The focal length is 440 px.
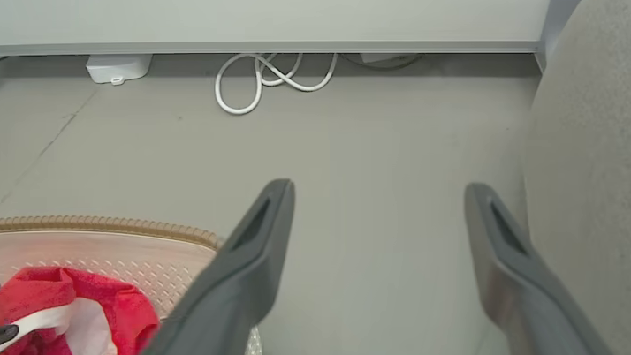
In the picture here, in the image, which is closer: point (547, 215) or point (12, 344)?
point (547, 215)

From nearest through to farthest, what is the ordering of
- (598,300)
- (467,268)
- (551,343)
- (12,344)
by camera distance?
(551,343)
(598,300)
(12,344)
(467,268)

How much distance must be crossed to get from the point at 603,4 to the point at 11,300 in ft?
1.593

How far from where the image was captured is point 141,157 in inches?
26.12

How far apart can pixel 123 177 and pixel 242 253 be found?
610 millimetres

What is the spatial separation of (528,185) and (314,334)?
262mm

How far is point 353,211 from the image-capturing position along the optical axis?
54.7 cm

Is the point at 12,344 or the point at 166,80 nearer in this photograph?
the point at 12,344

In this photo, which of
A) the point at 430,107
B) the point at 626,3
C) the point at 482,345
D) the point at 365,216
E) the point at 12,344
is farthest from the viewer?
the point at 430,107

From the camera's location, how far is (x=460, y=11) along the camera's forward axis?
58.5cm

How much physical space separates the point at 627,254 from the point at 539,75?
1.880 ft

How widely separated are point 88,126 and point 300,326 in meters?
0.487

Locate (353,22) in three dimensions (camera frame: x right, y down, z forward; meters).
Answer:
(0.055, -0.228, 0.628)

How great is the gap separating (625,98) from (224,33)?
0.589m

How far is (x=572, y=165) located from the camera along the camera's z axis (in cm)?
26.3

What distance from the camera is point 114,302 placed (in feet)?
1.391

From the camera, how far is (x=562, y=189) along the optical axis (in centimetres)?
27.5

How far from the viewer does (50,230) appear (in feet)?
1.281

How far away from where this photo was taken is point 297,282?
49.6 cm

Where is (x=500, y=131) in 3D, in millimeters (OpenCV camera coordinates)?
(270, -68, 601)

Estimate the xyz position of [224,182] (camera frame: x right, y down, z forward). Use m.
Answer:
(-0.122, 0.006, 0.609)

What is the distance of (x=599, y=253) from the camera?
211 millimetres

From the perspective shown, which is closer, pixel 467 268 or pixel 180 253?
pixel 180 253
